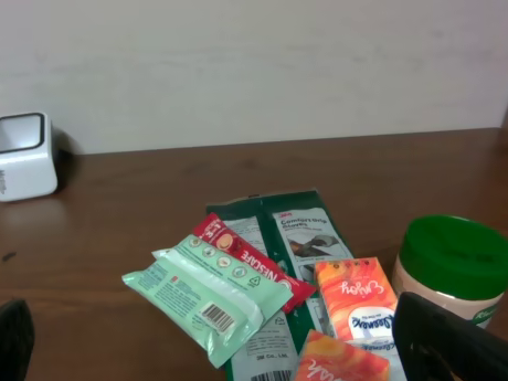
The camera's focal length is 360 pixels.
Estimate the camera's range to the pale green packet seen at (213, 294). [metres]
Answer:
Roughly 0.293 metres
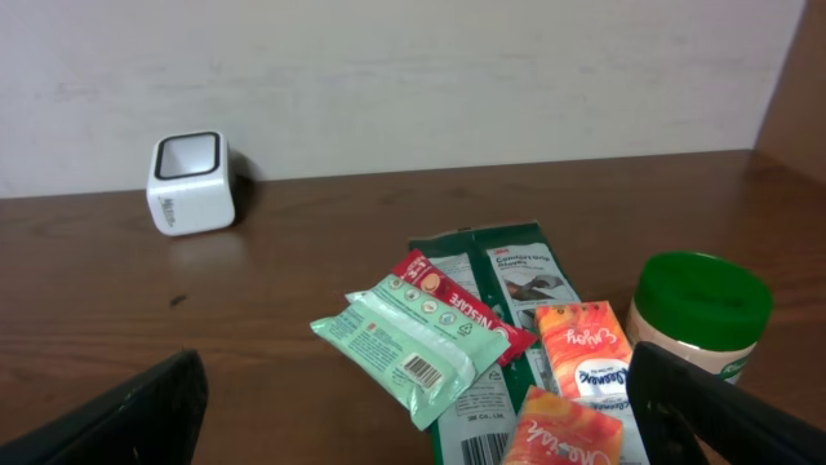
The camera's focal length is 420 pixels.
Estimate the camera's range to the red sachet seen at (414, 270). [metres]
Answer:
Roughly 0.382 metres
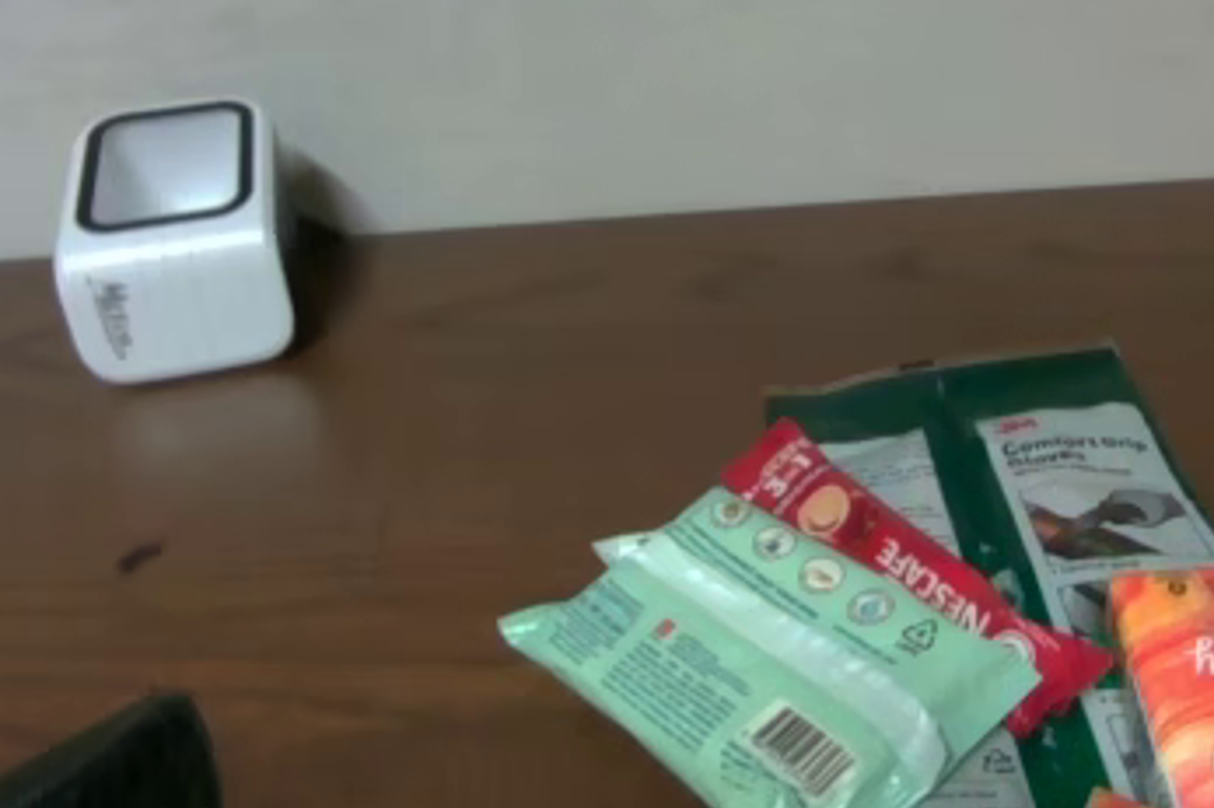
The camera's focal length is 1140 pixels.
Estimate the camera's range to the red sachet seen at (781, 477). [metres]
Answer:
Roughly 0.382 metres
